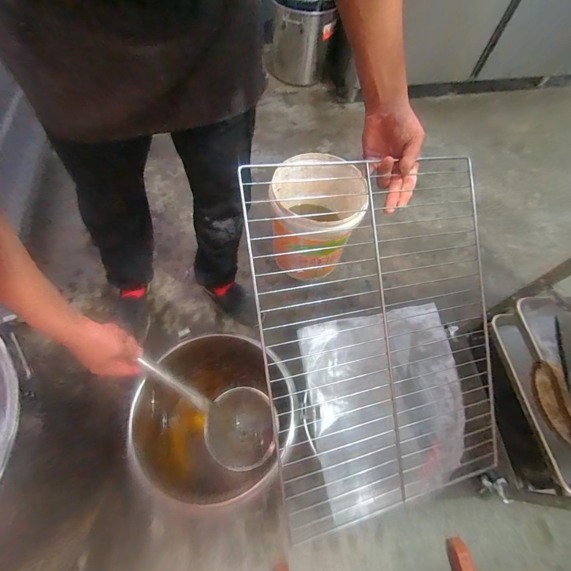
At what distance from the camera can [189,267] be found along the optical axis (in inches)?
44.94

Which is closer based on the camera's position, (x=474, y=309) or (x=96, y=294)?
(x=474, y=309)

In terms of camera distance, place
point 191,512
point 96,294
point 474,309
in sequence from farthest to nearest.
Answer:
point 96,294, point 474,309, point 191,512

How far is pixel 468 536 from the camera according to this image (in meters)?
0.80

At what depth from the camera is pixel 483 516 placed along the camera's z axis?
2.695 feet

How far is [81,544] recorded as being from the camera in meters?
0.71

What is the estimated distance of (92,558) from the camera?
707mm

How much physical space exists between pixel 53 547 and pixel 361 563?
0.73m

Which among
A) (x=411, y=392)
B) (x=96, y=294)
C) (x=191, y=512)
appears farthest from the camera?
(x=96, y=294)

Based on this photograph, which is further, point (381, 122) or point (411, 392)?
point (411, 392)

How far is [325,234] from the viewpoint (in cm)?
88.9

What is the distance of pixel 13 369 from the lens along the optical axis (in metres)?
0.49

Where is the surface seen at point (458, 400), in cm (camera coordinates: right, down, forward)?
(39.8, 26.4, 69.5)

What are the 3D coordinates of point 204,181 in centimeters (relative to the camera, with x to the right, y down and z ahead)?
(-19.0, -24.6, 71.0)

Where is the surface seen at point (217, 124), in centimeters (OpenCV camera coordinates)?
(-13.1, -31.0, 58.0)

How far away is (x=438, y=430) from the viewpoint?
65.9cm

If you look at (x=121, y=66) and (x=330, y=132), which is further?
(x=330, y=132)

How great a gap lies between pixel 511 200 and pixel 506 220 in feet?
0.73

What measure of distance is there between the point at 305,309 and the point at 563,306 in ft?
2.14

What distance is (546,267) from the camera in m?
1.11

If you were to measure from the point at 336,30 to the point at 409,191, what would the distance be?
1.63m

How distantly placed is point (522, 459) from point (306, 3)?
2.06m

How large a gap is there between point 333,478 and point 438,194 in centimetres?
134.6
